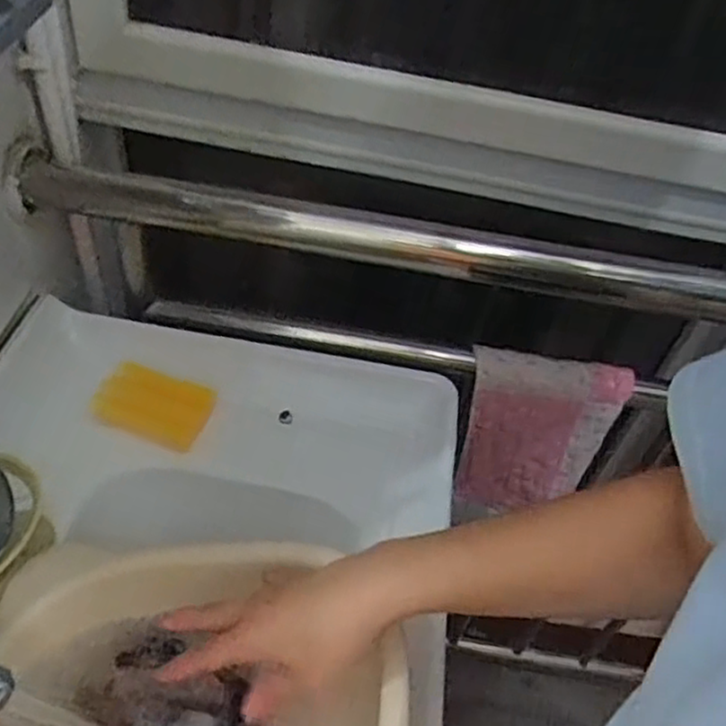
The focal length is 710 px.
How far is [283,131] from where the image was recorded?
72.1cm

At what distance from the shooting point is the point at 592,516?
0.426 m

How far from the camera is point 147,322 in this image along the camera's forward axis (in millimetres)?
785

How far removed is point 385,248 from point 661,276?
0.269m

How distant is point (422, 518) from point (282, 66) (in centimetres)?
45.0

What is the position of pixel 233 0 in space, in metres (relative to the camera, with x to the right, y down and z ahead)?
(-0.165, -0.461, 0.903)

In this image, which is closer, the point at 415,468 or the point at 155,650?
the point at 155,650

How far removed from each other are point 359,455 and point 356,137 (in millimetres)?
319

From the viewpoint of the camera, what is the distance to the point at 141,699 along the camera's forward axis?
56.9 centimetres

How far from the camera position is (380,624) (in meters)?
0.427

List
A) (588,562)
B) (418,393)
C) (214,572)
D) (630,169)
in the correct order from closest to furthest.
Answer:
(588,562), (214,572), (630,169), (418,393)

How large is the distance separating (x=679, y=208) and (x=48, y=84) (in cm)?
63.2

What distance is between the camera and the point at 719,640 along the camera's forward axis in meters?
0.280

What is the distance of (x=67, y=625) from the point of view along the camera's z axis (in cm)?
57.9

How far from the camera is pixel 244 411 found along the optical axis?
0.735m

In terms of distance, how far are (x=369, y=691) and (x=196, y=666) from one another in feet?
0.571

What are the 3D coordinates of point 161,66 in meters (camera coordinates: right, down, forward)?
(-0.195, -0.287, 0.686)

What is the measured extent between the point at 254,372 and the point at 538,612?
0.417 m

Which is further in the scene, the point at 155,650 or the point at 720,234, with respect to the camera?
the point at 720,234

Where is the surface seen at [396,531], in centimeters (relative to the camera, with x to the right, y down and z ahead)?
(3.3, 16.4, 69.0)

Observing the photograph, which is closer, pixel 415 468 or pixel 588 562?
pixel 588 562

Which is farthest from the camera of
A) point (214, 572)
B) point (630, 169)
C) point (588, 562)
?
point (630, 169)

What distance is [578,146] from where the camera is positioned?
2.200 feet
